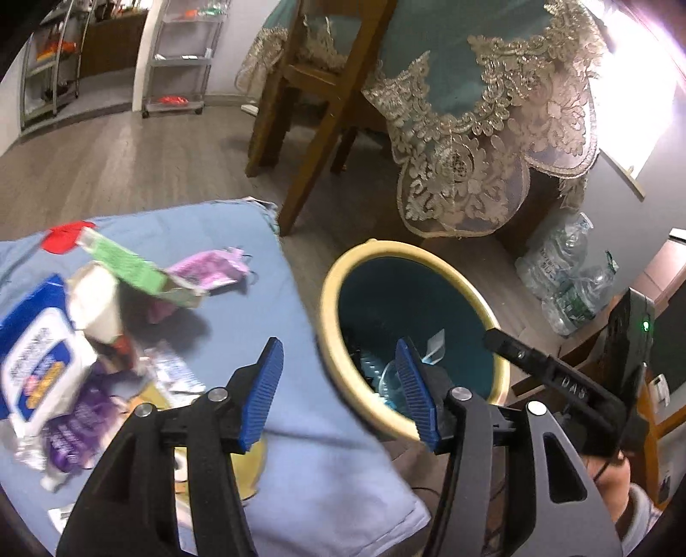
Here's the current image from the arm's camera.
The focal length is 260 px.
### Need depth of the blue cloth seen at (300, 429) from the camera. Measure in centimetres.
~18.3 cm

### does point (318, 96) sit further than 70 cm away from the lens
No

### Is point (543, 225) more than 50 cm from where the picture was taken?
Yes

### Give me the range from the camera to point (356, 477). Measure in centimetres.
~17.3 cm

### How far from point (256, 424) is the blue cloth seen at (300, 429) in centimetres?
~13.1 cm

